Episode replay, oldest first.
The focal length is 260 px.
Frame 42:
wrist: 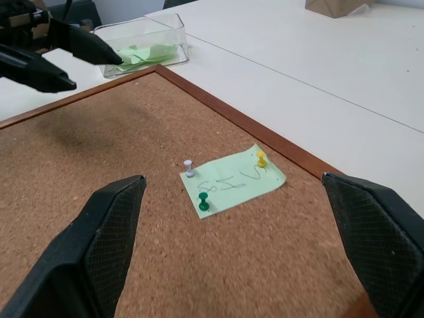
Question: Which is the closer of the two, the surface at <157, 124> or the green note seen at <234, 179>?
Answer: The green note seen at <234, 179> sits closer.

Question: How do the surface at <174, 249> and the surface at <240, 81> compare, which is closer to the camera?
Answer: the surface at <174, 249>

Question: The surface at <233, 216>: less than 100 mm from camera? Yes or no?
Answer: No

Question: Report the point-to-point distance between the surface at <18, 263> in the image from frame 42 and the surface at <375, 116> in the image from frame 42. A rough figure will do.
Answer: About 341 mm apart.

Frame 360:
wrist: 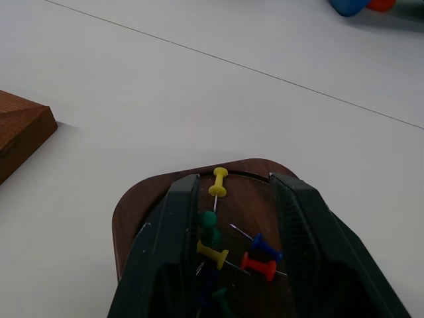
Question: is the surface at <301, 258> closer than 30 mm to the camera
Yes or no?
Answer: No

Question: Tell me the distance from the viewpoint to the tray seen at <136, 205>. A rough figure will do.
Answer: The camera is 115 mm from the tray seen at <136, 205>.

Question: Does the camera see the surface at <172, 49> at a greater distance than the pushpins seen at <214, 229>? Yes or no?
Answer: Yes

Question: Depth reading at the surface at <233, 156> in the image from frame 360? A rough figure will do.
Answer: About 152 mm from the camera.

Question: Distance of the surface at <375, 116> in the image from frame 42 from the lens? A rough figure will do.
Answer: Estimated at 274 mm.

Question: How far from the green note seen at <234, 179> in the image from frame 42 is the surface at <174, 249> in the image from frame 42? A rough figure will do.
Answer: Roughly 73 mm in a straight line.

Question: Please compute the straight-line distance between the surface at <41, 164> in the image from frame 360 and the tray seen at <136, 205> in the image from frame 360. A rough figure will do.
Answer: Looks like 58 mm.

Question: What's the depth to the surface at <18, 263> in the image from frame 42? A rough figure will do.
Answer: Close to 173 mm.

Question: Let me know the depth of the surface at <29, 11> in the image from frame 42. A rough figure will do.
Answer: It's 222 mm away.

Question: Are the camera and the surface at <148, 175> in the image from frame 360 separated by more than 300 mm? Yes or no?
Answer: No

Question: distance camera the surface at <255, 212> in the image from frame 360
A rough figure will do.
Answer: It's about 127 mm away.

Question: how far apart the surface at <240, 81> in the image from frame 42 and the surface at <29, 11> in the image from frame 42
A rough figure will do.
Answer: Just about 246 mm.

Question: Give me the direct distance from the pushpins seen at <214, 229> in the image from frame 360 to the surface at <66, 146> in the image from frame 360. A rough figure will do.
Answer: The distance is about 91 mm.

